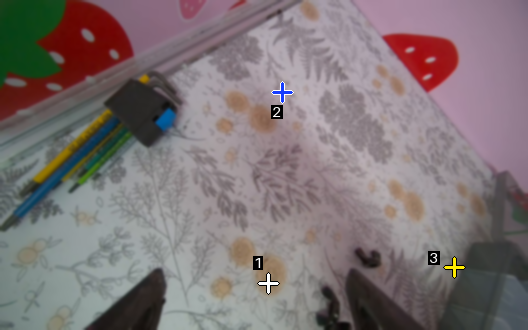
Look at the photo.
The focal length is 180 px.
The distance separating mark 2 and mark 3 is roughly 0.38 m.
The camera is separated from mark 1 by 0.21 m.
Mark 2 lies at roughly 0.28 m from the camera.
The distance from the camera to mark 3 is 0.30 m.
